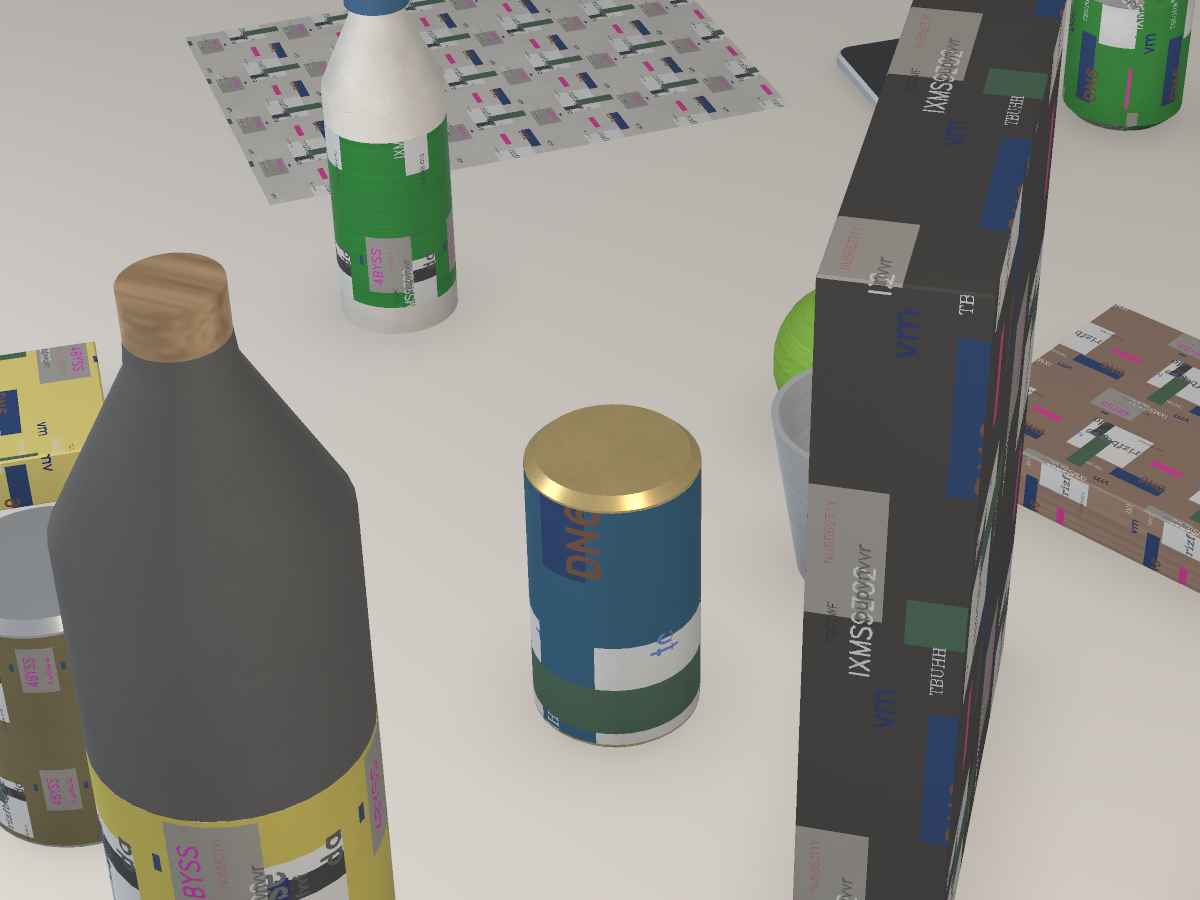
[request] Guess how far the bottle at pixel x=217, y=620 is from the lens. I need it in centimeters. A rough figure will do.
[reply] Around 68 cm
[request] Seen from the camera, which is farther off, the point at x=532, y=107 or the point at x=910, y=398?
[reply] The point at x=532, y=107
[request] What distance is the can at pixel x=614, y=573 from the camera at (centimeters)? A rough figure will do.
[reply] Around 92 cm
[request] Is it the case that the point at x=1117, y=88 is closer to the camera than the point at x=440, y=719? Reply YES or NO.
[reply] NO
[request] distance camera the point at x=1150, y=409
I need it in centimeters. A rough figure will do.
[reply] Around 110 cm
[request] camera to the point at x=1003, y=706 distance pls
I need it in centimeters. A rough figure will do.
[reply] Around 99 cm
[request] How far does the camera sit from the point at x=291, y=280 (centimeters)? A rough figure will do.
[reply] Around 126 cm
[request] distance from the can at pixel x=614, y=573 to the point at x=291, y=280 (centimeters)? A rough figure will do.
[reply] Around 40 cm
